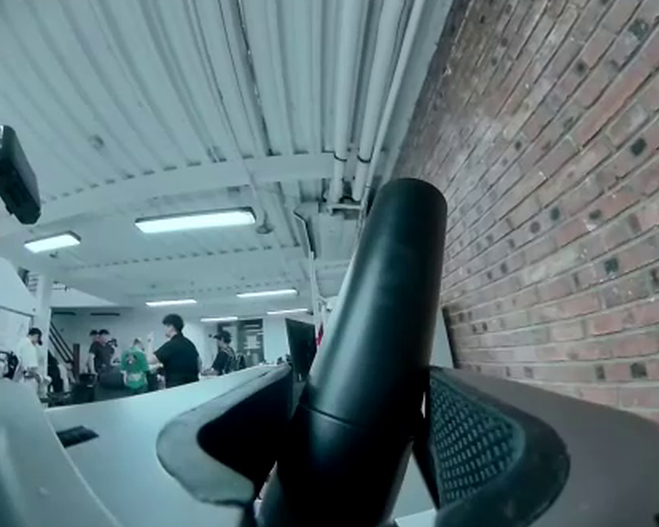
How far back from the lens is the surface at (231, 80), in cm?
The surface at (231, 80) sits about 119.4 cm away.
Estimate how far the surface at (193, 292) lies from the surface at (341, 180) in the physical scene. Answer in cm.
approx 424.4 cm
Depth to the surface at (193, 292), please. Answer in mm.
4565 mm.
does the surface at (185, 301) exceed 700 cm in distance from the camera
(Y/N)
N
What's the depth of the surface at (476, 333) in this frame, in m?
Depth: 0.808 m.
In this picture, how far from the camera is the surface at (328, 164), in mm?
The surface at (328, 164) sits about 1806 mm away.
